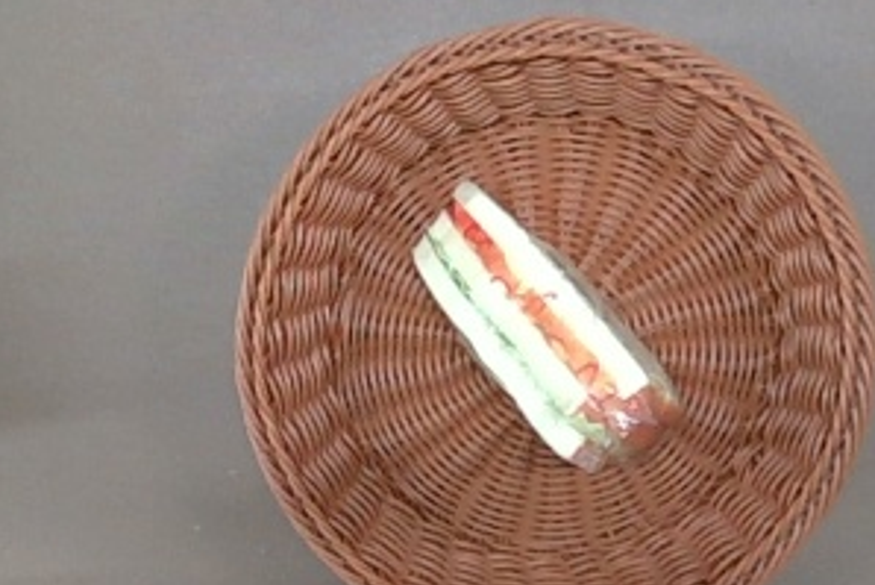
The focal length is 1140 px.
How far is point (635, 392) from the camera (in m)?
0.449
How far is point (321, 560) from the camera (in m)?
0.543
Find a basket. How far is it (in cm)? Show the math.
Pixel: (629, 145)
Edges: (331, 567), (782, 116)
Size in the image = sqrt((782 - 331)^2 + (567 - 116)^2) = 638 px
Physical size: about 29.0 cm
Depth = focal length * physical size / size in the image = 1140 * 29.0 / 638 = 51.8 cm
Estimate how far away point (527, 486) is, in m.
0.575
